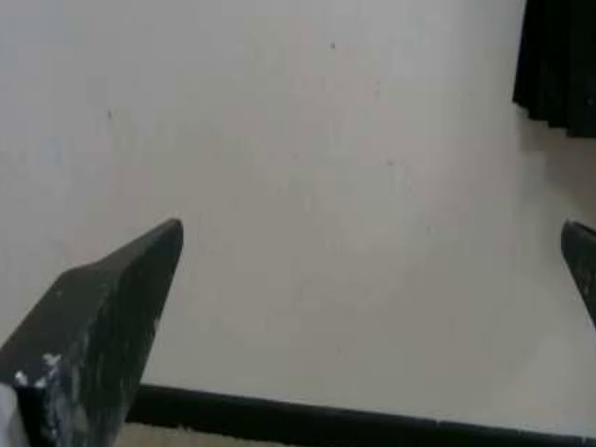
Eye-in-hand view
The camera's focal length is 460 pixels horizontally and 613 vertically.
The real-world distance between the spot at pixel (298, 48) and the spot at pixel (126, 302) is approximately 42.6 cm.
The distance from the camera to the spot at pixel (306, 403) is 64.9 cm.
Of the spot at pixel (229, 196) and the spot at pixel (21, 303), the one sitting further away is the spot at pixel (21, 303).
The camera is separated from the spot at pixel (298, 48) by 49.3 cm.
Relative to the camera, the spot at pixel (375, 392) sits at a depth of 62.4 cm.
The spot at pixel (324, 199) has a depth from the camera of 54.4 cm.
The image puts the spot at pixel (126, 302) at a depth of 9.7 cm.
